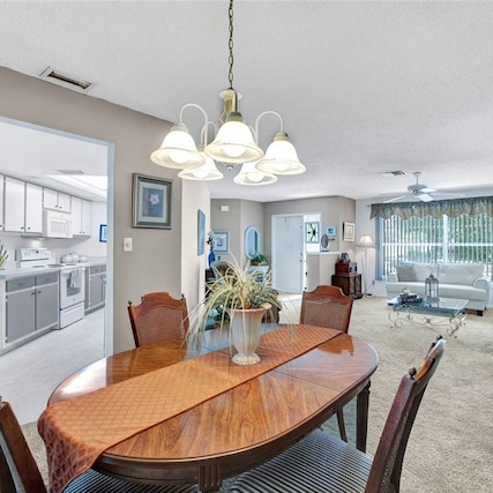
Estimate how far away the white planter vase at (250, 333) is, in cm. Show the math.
Endpoints: (248, 309), (248, 365)
Physical size ≈ 24.5 cm
Size in pixels = 365 - 309 = 56 px
Focal length ≈ 330 px
Distance = focal length × physical size / size in pixels = 330 × 24.5 / 56 = 144.4 cm
